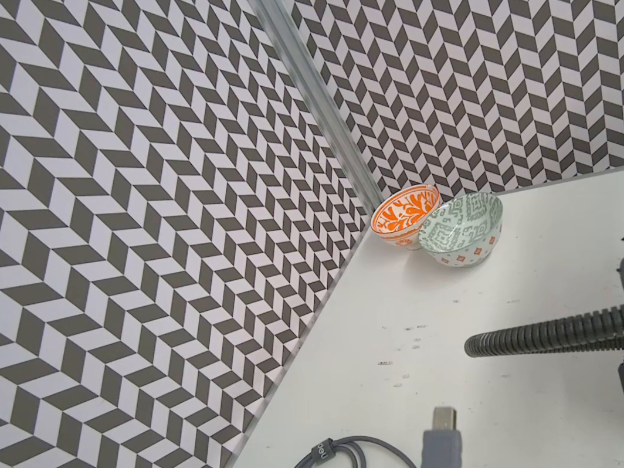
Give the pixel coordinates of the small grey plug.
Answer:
(440, 455)

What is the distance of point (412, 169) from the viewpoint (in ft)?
2.337

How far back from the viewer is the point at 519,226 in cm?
48.6

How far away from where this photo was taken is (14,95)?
0.440 metres

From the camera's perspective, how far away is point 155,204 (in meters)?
0.502

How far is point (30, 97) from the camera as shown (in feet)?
1.467

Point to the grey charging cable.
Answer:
(320,452)

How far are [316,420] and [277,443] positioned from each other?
0.173 ft

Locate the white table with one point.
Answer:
[524, 390]

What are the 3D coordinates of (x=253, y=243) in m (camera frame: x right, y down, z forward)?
(-0.069, 0.016, 0.579)

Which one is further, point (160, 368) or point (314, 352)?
point (314, 352)

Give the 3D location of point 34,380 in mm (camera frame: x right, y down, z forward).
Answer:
(-226, 121, 401)

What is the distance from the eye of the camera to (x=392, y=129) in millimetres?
687

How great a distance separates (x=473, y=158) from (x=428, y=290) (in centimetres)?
26.8

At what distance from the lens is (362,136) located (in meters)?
0.723

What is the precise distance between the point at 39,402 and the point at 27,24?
310mm

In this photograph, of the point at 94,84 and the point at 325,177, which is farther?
the point at 325,177

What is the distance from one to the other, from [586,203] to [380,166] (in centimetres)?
37.5

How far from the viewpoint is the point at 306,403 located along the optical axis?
1.553ft

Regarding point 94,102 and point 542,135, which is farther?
point 542,135
